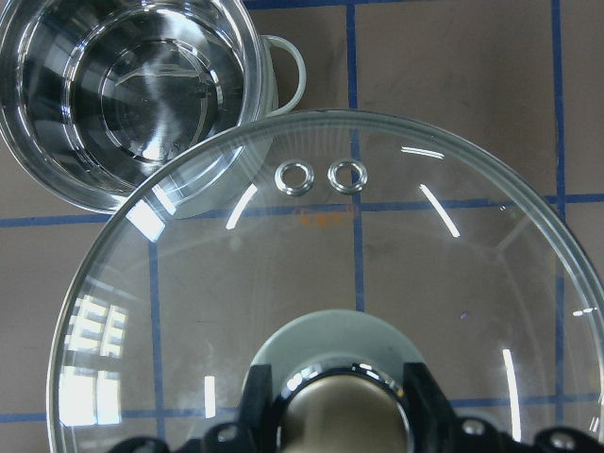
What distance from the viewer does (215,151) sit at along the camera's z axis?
21.0cm

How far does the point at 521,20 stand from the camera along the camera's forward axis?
496 millimetres

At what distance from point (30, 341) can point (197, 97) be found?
354 millimetres

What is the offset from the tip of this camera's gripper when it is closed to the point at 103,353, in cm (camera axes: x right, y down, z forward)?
(-10.7, 0.1, 4.5)

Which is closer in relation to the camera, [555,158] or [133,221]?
[133,221]

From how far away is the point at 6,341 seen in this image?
1.710ft

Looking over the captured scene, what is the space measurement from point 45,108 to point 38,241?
18.1 cm

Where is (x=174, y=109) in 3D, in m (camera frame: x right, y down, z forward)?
(-0.142, -0.121, 0.464)

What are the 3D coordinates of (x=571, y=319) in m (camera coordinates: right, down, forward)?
(0.122, 0.044, 0.201)

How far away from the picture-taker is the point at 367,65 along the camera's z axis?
1.644 feet

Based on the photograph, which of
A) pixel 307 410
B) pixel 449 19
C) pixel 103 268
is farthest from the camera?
pixel 449 19

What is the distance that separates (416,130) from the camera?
20.7 cm

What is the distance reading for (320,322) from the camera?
6.35 inches

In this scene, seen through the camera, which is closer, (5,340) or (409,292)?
(409,292)

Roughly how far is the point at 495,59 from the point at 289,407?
49.2 centimetres

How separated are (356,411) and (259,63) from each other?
319 millimetres

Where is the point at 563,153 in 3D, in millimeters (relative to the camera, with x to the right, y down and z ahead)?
(296, -81, 503)

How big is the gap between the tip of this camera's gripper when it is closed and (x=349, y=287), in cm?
32.2

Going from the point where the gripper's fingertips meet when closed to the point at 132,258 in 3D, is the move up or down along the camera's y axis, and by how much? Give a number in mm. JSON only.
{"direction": "up", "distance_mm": 43}

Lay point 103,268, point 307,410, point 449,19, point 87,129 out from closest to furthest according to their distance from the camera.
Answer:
point 307,410, point 103,268, point 87,129, point 449,19

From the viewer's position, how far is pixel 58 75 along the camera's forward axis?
42.4 centimetres

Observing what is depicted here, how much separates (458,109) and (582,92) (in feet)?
0.47

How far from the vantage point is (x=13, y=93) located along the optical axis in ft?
1.26

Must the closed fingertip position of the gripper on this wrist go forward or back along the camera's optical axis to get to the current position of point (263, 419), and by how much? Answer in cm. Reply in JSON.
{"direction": "back", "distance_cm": 3.4}

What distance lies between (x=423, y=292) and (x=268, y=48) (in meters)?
0.30

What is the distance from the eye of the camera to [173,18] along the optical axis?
0.45m

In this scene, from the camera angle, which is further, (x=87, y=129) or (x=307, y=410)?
(x=87, y=129)
